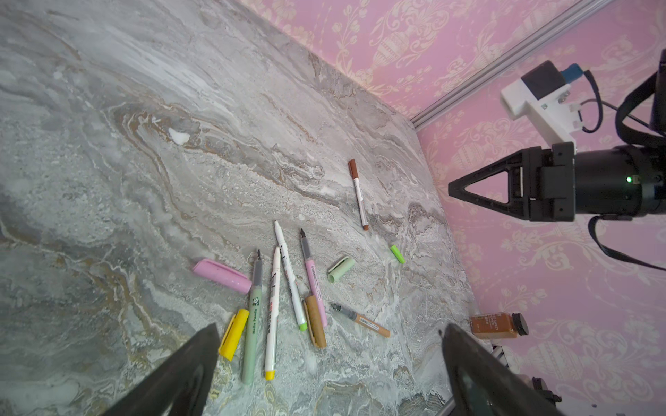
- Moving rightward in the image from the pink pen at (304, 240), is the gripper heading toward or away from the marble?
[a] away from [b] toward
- [a]
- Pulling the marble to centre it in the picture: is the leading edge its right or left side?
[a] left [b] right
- [b]
